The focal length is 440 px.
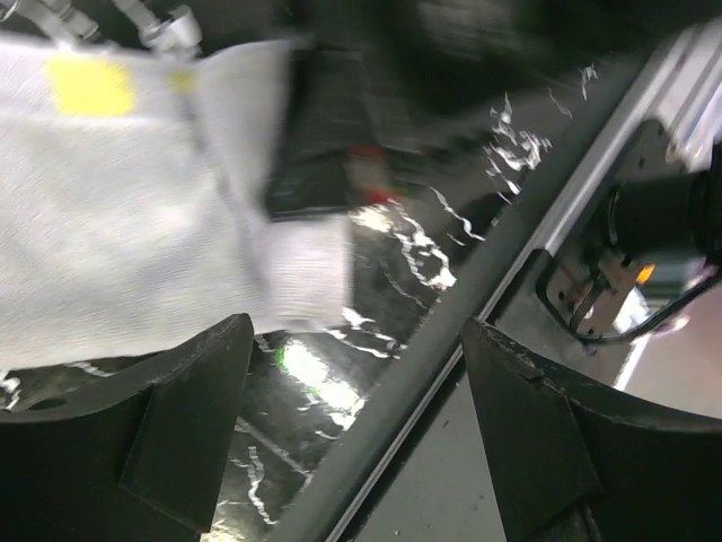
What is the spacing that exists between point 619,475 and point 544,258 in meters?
0.265

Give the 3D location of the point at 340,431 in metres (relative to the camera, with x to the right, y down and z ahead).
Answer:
(-0.012, 0.086, 0.240)

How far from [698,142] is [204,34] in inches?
16.76

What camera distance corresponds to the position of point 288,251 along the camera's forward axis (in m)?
0.209

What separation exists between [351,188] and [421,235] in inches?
4.78

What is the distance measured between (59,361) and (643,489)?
204 mm

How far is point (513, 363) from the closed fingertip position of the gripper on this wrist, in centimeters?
5.8

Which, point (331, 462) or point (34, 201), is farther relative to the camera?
point (331, 462)

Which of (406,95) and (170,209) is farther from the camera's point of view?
(170,209)

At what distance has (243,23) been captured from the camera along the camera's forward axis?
225 mm

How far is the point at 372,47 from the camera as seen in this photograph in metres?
0.124

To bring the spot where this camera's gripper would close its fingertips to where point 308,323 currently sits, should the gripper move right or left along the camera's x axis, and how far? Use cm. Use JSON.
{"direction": "left", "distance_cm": 2.5}

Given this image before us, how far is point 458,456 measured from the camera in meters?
0.270

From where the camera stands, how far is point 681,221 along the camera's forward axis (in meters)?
0.277

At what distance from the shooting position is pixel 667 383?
1.189 ft

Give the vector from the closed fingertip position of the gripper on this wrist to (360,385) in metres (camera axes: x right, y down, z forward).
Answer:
(0.001, 0.043, 0.098)

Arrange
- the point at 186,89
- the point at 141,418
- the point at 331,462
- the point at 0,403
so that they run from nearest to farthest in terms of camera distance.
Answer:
the point at 141,418
the point at 0,403
the point at 186,89
the point at 331,462

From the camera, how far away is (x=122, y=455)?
0.232ft

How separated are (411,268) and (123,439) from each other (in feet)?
0.678

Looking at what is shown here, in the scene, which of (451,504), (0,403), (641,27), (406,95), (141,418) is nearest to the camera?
(141,418)

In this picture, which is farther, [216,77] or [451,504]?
[451,504]

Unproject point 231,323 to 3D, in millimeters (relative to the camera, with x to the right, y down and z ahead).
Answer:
(-40, 15, 136)

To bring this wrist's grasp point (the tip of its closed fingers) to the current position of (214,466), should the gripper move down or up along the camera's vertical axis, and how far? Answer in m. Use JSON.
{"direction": "down", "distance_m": 0.031}

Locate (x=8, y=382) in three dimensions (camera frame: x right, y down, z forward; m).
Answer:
(-0.146, 0.044, 0.179)

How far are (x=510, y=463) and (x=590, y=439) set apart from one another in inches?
1.63

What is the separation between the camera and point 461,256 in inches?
11.02

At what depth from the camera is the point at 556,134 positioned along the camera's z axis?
321 mm
